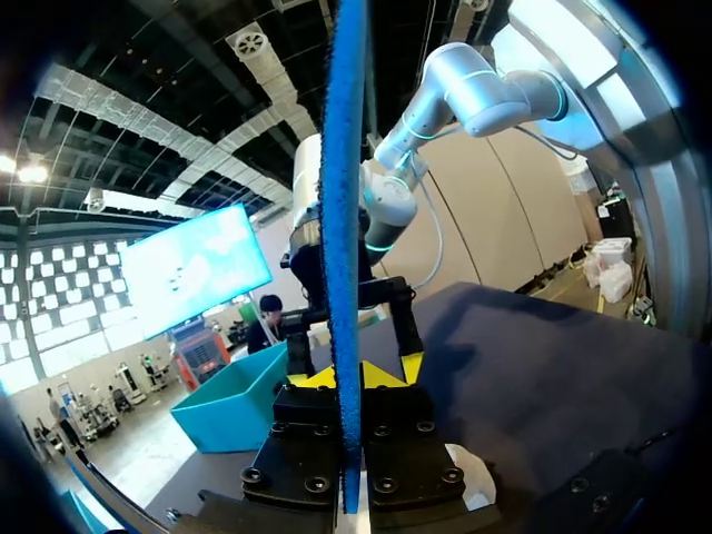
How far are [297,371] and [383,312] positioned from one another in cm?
166.6

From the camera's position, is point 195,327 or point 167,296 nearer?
point 167,296

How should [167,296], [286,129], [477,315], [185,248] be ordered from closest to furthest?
[477,315] < [167,296] < [185,248] < [286,129]

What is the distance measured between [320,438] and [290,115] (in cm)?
576.6

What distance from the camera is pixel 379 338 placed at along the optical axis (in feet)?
2.58

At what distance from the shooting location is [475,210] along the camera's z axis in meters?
1.98

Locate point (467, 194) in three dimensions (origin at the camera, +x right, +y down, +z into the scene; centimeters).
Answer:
(108.4, -74.6, 196.7)

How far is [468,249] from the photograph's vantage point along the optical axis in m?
2.05

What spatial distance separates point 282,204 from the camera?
7.99 metres

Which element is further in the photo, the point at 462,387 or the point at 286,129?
the point at 286,129

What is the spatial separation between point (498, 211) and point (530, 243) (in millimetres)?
494

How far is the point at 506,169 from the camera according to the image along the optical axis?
1854mm

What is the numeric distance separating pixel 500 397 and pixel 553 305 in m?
0.27

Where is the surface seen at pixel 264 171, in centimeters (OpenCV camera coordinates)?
(-256.9, -288.4, 596.8)

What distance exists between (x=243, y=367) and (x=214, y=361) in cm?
244.7

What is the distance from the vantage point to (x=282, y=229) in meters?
2.50

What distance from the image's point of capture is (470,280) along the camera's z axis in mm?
2077

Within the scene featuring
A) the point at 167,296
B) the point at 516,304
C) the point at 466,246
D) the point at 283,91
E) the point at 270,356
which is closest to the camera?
the point at 516,304

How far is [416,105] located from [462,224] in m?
1.86

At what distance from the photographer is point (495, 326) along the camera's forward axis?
0.46m

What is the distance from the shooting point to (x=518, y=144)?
1765mm

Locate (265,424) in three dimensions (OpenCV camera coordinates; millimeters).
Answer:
(-170, 291, 360)

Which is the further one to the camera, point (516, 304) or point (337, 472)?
point (516, 304)
